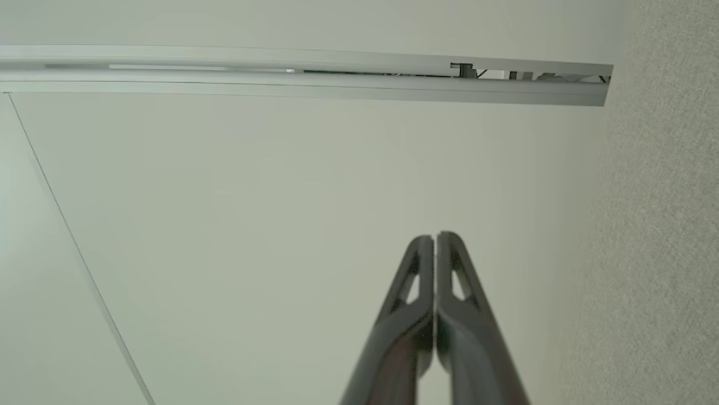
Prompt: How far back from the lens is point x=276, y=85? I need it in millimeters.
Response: Looks like 713 mm.

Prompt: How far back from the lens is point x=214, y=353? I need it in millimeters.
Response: Looks like 1012 mm.

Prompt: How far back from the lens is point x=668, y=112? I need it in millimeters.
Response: Looks like 223 mm.

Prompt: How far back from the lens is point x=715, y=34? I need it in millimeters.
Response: Looks like 185 mm.

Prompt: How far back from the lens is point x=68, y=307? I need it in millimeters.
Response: Looks like 1010 mm.

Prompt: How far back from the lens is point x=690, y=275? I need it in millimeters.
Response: Looks like 194 mm.

